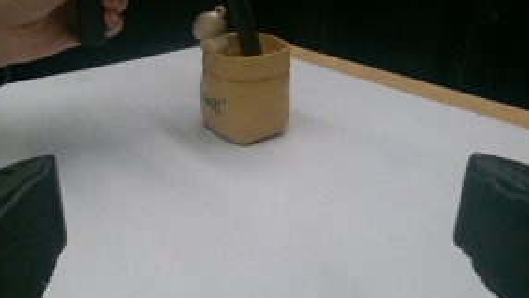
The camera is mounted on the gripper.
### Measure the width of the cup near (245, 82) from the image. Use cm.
7.4 centimetres.

